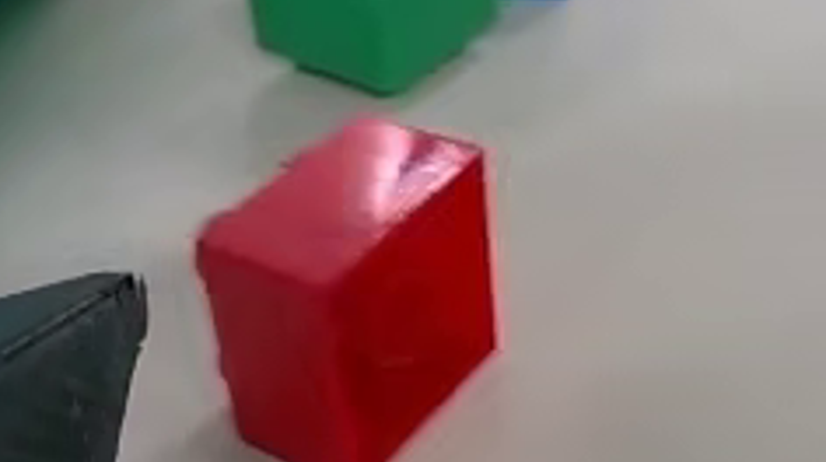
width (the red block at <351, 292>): 0.044 m
